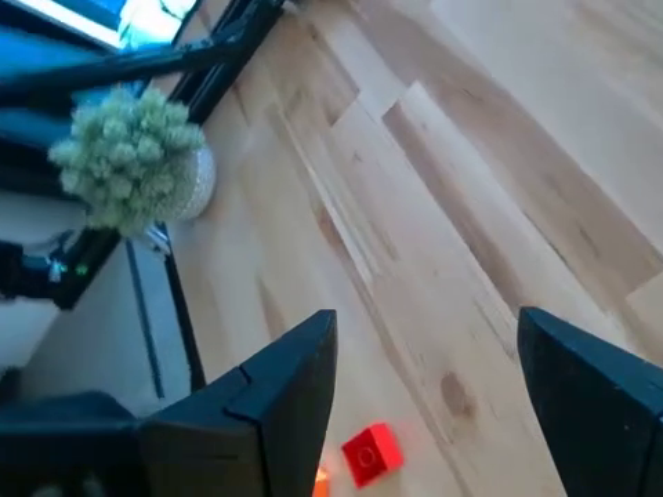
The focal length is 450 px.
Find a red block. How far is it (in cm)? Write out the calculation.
Pixel: (373, 454)
Endpoints: (348, 465), (396, 441)
Size in pixels = √((396 - 348)² + (465 - 441)²) = 54 px
True size ≈ 3.7 cm
Depth = focal length × true size / size in pixels = 450 × 3.7 / 54 = 30.8 cm
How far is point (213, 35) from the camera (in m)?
0.51
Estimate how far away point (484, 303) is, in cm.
30.1
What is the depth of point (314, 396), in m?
0.08
